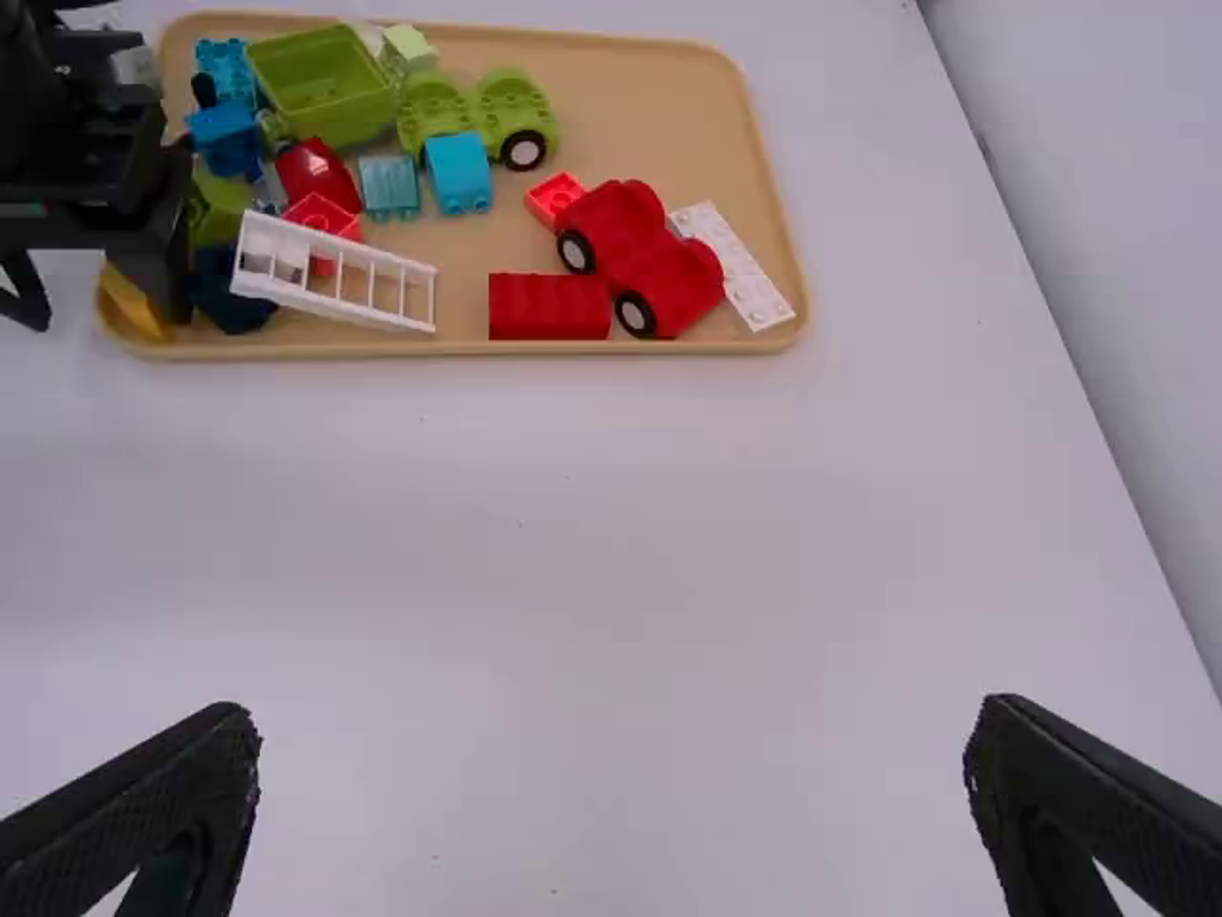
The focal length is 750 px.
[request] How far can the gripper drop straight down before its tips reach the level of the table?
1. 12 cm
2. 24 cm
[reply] 2.
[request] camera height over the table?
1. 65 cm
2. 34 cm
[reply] 2.
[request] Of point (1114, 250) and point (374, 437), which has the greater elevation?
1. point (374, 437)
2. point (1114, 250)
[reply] 2.
